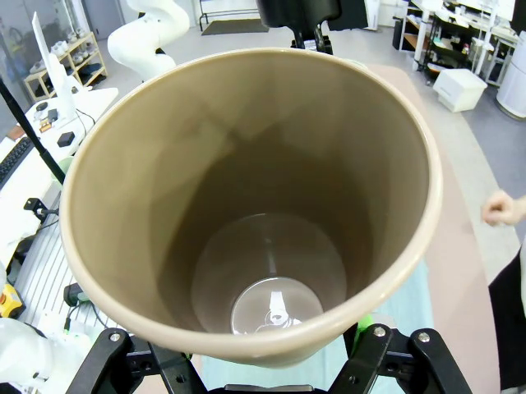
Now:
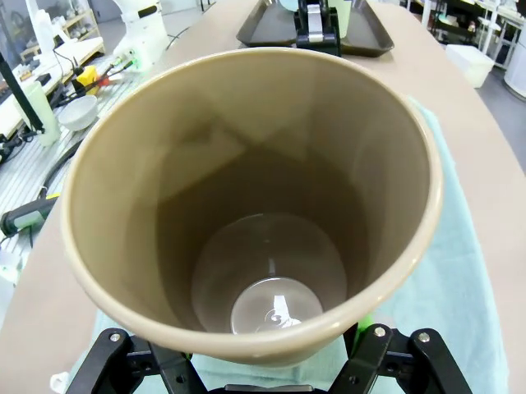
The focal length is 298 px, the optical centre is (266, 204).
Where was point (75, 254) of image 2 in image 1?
on the gripper
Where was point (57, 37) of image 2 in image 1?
[73, 88]
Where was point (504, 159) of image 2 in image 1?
[467, 258]
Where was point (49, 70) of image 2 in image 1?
[70, 125]
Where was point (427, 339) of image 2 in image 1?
on the gripper
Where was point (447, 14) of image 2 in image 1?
[441, 37]
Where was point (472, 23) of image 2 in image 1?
[466, 45]
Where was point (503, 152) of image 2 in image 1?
[468, 251]
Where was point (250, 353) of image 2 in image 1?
on the gripper
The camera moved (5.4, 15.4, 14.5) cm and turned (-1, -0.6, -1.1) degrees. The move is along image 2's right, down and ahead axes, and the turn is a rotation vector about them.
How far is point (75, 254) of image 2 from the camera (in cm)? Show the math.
Match in image 1: it moves with the camera, so can't triangulate
Depth by eye ≈ 6.5 cm
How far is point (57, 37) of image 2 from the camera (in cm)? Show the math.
Match in image 1: (73, 88)
Lens distortion: too large to triangulate
Depth by eye ≈ 87.5 cm
